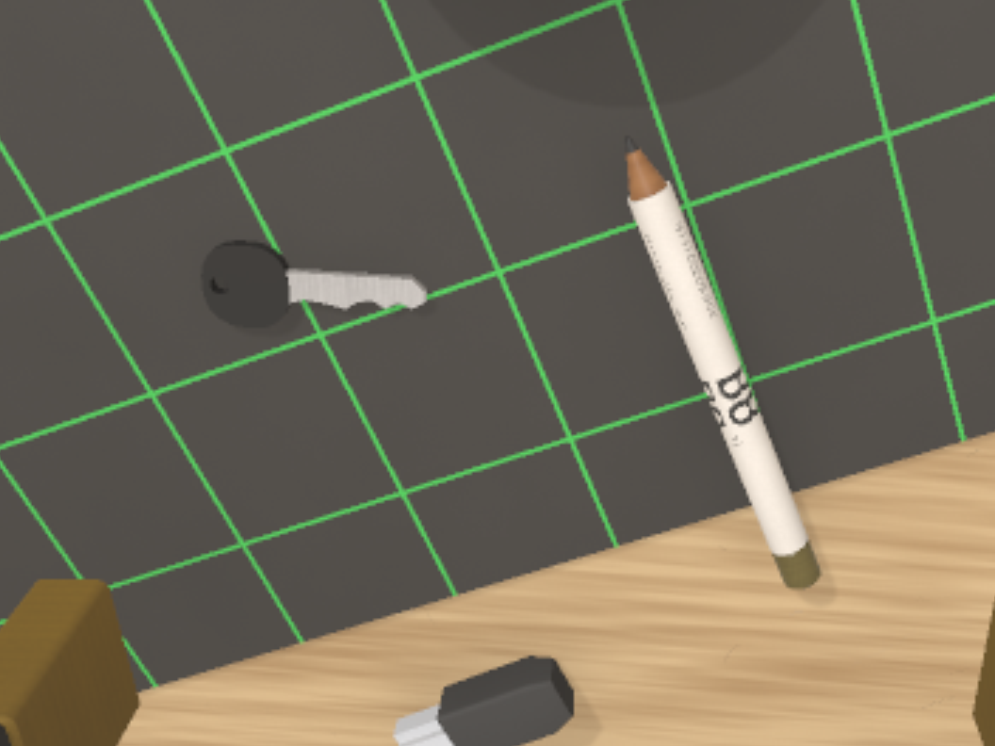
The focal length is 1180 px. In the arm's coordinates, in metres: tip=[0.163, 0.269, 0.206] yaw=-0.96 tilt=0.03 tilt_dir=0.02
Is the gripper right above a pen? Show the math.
Pen: pixel (719, 368)
Spot straight below the gripper: (586, 286)
Gap right in the picture ≈ 0.030 m
Gap up in the picture ≈ -0.015 m
Picture right, in the arm's axes = (cos(yaw), sin(yaw)) = (cos(-0.96), sin(-0.96)) = (0.574, -0.819)
Picture up, in the arm's axes = (-sin(yaw), cos(yaw)) = (0.819, 0.574)
Move = gap right × picture right + gap up × picture up = 0.030 × (0.574, -0.819) + (-0.015) × (0.819, 0.574) = (0.005, -0.033) m
New position = tip + move = (0.163, 0.269) + (0.005, -0.033) = (0.168, 0.236) m
Distance to move = √(0.005² + (-0.033)²) = 0.033 m
Lined up (within 0.02 m)? 0.033 ≥ 0.02, so no
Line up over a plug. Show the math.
Plug: pixel (490, 713)
Spot straight below the gripper: (586, 286)
Gap right in the picture ≈ -0.026 m
Gap up in the picture ≈ -0.111 m
Picture right, in the arm's axes = (cos(yaw), sin(yaw)) = (cos(-0.96), sin(-0.96)) = (0.574, -0.819)
Picture up, in the arm's axes = (-sin(yaw), cos(yaw)) = (0.819, 0.574)
Move = gap right × picture right + gap up × picture up = -0.026 × (0.574, -0.819) + (-0.111) × (0.819, 0.574) = (-0.106, -0.042) m
New position = tip + move = (0.163, 0.269) + (-0.106, -0.042) = (0.057, 0.227) m
Distance to move = √((-0.106)² + (-0.042)²) = 0.114 m
Lined up to begin with (within 0.02 m)? 0.114 ≥ 0.02, so no
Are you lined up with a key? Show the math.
Key: pixel (281, 286)
Spot straight below the gripper: (586, 286)
Gap right in the picture ≈ -0.066 m
Gap up in the picture ≈ 0.001 m
Picture right, in the arm's axes = (cos(yaw), sin(yaw)) = (cos(-0.96), sin(-0.96)) = (0.574, -0.819)
Picture up, in the arm's axes = (-sin(yaw), cos(yaw)) = (0.819, 0.574)
Move = gap right × picture right + gap up × picture up = -0.066 × (0.574, -0.819) + 0.001 × (0.819, 0.574) = (-0.037, 0.055) m
New position = tip + move = (0.163, 0.269) + (-0.037, 0.055) = (0.126, 0.324) m
Distance to move = √((-0.037)² + 0.055²) = 0.066 m
Lined up (within 0.02 m)? 0.066 ≥ 0.02, so no
